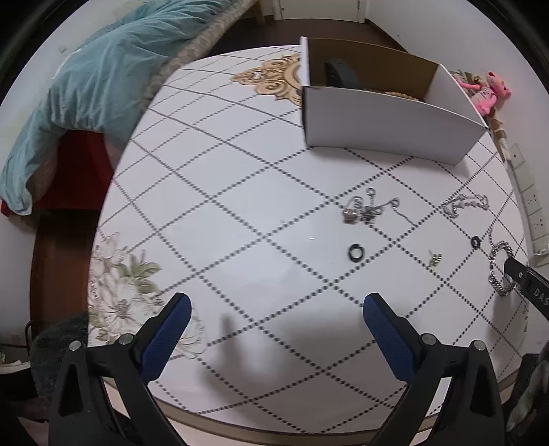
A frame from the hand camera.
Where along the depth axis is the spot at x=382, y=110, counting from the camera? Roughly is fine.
13 cm

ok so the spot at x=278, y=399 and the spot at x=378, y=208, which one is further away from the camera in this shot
The spot at x=378, y=208

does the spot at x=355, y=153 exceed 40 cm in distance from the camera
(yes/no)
No

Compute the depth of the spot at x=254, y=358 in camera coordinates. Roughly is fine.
14 cm

